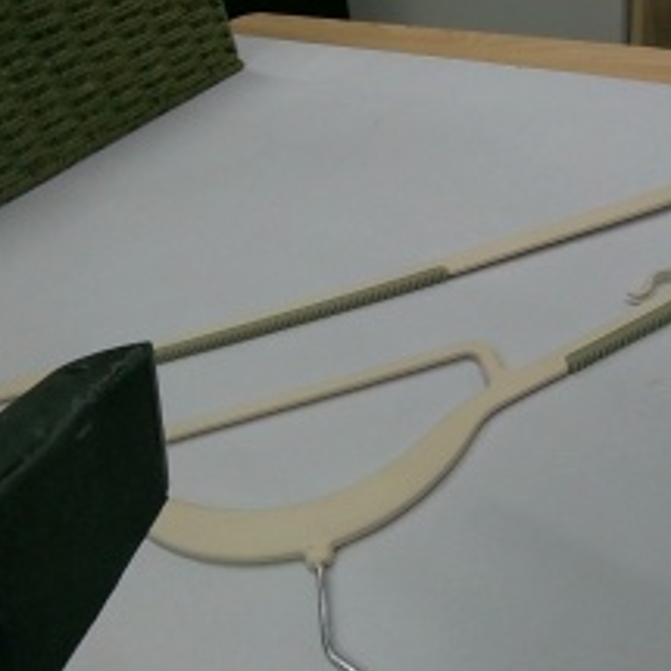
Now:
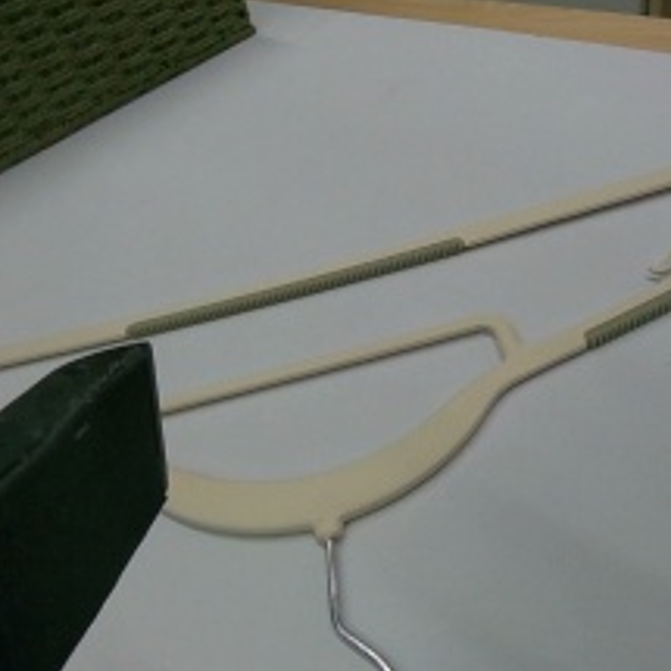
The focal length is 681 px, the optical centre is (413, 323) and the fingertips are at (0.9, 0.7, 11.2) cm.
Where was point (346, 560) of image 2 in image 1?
[337, 585]
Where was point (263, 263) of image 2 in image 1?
[254, 294]
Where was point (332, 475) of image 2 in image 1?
[323, 502]
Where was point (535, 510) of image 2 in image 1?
[522, 530]
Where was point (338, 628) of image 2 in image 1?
[329, 653]
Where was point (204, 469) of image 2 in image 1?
[197, 499]
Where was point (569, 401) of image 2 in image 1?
[552, 423]
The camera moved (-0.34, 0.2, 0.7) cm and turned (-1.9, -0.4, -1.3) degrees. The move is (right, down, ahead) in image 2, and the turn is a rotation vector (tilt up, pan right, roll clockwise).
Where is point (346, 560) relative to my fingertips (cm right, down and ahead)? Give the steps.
Same point in image 1: (337, 585)
Lens distortion: small
Without the rotation = (337, 585) rotated by (1.9, 0.4, 1.3) degrees = (337, 557)
Disparity in x = 337 - 346 = -9 px, too small to triangulate
Estimated depth ≈ 19.8 cm
Right of the camera = (x - centre x) · depth / focal length = (346 - 413) · 19.8 / 681 = -1.9 cm
Down from the camera = (y - centre y) · depth / focal length = (560 - 323) · 19.8 / 681 = 6.9 cm
From the fingertips = (right, down, depth) - fingertips = (-1.9, 6.9, 19.8) - (0.9, 0.7, 11.2) = (-2.8, 6.2, 8.6) cm
Would closing now pinch that exact spot? no
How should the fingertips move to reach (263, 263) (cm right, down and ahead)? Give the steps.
Same point in image 1: (254, 294)
Lens distortion: small
Without the rotation = (254, 294) rotated by (1.9, 0.4, 1.3) degrees = (260, 268)
Disparity in y = 268 - 263 = 5 px, too small to triangulate
Estimated depth ≈ 31.1 cm
Right of the camera = (x - centre x) · depth / focal length = (263 - 413) · 31.1 / 681 = -6.9 cm
Down from the camera = (y - centre y) · depth / focal length = (263 - 323) · 31.1 / 681 = -2.7 cm
From the fingertips = (right, down, depth) - fingertips = (-6.9, -2.7, 31.1) - (0.9, 0.7, 11.2) = (-7.8, -3.4, 19.9) cm
Would closing now pinch that exact spot? no
